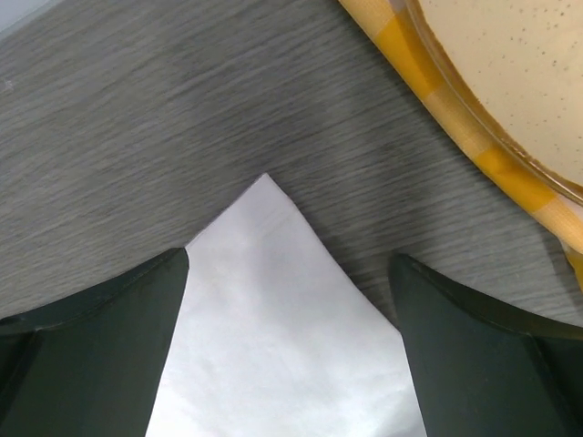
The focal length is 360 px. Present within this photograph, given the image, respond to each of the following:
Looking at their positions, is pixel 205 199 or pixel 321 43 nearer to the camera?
pixel 321 43

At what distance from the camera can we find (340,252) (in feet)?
0.508

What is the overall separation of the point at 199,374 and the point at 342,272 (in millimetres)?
95

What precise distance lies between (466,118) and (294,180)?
0.069 metres

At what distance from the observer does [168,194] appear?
0.167 metres

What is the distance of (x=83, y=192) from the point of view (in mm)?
177

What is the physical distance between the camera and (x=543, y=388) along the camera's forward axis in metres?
0.059

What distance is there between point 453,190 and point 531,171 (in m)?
0.038

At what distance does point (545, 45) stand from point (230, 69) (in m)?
0.110

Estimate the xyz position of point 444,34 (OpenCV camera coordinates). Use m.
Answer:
(0.043, -0.053, 0.101)

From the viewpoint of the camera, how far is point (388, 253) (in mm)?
150

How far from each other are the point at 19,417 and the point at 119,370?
0.098 ft

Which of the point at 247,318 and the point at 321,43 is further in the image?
the point at 247,318

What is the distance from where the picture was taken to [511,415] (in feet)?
0.231

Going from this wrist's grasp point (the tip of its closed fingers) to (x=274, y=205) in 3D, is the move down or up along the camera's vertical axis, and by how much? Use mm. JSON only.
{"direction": "up", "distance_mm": 24}

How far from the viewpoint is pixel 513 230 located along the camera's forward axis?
13.8cm

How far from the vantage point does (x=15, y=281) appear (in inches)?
7.83

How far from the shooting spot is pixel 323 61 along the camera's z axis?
0.140 metres

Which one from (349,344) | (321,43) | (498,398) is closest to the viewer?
(498,398)

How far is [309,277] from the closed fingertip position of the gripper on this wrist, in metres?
0.017

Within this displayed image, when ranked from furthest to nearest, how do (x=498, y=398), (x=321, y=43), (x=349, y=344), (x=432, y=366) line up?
1. (x=349, y=344)
2. (x=321, y=43)
3. (x=432, y=366)
4. (x=498, y=398)

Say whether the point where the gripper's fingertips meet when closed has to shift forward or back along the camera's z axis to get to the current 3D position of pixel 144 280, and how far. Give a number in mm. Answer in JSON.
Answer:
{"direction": "back", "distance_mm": 41}

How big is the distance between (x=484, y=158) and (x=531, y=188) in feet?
0.056

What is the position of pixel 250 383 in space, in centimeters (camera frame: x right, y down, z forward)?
(-2.2, 8.3, 17.9)

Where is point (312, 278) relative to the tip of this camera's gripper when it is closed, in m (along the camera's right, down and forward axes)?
(0.012, 0.009, 0.010)

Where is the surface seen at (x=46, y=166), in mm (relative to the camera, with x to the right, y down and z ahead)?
(-125, -26, 178)

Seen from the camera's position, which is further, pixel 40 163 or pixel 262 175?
pixel 40 163
